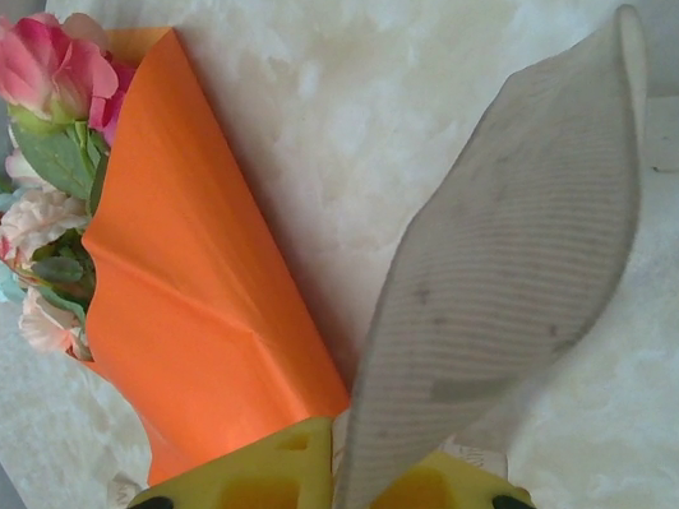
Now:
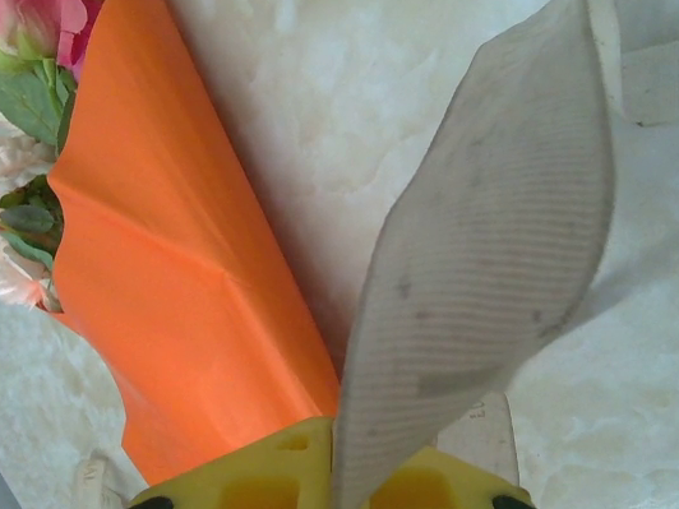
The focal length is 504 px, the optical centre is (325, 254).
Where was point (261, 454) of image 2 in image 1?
on the gripper
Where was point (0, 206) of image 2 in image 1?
[33, 259]
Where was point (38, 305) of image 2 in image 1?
[68, 352]
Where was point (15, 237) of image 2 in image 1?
[48, 289]
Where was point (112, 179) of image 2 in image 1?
[144, 241]
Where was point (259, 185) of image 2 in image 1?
[283, 240]
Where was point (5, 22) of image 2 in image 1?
[41, 91]
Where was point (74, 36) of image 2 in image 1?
[106, 101]
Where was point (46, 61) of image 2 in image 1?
[78, 124]
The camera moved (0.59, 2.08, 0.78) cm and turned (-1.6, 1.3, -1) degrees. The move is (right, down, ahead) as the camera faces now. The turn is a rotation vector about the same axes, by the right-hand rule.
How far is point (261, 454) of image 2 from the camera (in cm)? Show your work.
Match in image 1: it moves with the camera, so can't triangulate
Depth ≈ 7.5 cm
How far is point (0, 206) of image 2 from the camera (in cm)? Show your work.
Match in image 1: (33, 259)
Lens distortion: small
Without the rotation = (33, 259) rotated by (1.6, -1.3, 1) degrees = (18, 240)
Shift in y = 240 - 206 = 34 px
Pixels from centre = 240 - 254 = -14 px
Depth = (focal length * move down - pixels from centre * move ahead) / shift = (504 * 2.08 - (-14) * 0.78) / 34 = (1048.32 - (-10.92)) / 34 = 1059.24 / 34 = 31.2 cm
